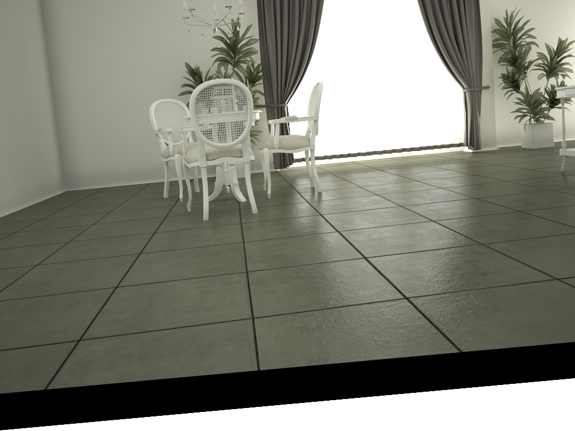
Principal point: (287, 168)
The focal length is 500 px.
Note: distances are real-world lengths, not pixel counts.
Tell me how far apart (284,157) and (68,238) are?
3.80 meters

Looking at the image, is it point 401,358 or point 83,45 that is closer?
point 401,358

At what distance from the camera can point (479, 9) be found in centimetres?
717

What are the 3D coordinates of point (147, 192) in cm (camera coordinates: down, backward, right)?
(29, -591, -166)

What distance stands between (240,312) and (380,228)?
142cm

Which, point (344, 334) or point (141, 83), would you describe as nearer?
point (344, 334)

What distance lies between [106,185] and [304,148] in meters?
3.59

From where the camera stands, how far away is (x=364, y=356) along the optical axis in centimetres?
146

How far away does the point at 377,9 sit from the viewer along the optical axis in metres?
7.19

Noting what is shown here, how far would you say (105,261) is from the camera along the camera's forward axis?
2.82 metres

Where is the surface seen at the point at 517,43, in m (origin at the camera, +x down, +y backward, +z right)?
(-1.98, -7.83, 3.63)

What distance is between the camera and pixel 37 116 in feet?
20.3

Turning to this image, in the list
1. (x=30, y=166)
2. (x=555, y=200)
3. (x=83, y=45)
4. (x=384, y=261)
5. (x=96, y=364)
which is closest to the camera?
(x=96, y=364)

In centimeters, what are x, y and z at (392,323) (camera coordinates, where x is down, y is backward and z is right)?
(52, -167, 35)

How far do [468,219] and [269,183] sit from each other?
2032 millimetres

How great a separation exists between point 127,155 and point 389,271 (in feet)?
18.2

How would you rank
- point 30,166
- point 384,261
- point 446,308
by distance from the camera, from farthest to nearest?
1. point 30,166
2. point 384,261
3. point 446,308

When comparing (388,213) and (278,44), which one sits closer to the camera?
(388,213)

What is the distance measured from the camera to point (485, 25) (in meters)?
7.44

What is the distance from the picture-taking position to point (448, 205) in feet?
11.8

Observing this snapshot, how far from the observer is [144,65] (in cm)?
692

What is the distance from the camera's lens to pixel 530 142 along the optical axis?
7.24 metres

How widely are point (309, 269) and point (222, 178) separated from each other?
8.35ft
